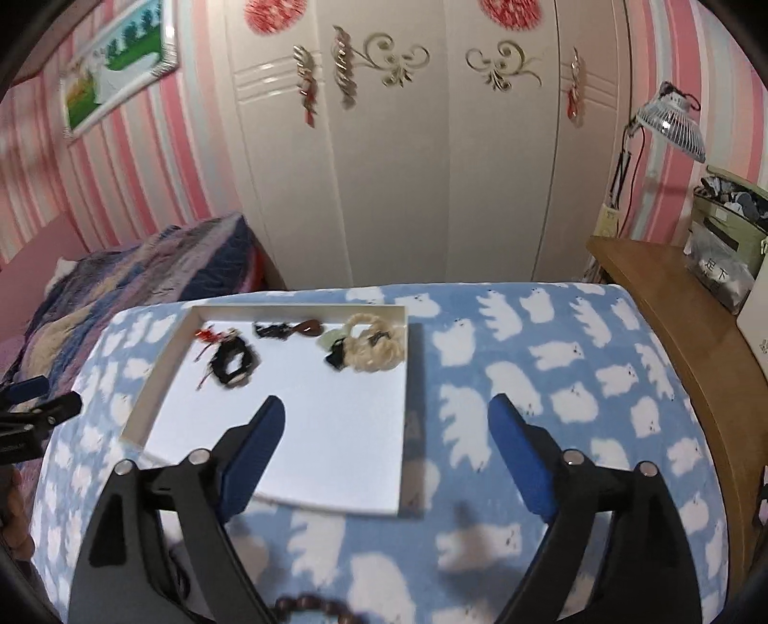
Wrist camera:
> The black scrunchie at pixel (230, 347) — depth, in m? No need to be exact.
Close to 0.35 metres.
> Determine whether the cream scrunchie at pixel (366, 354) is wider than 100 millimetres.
no
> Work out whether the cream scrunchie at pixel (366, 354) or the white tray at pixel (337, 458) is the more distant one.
The farther one is the cream scrunchie.
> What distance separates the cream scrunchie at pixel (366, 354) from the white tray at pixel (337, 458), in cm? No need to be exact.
They're about 12 centimetres apart.
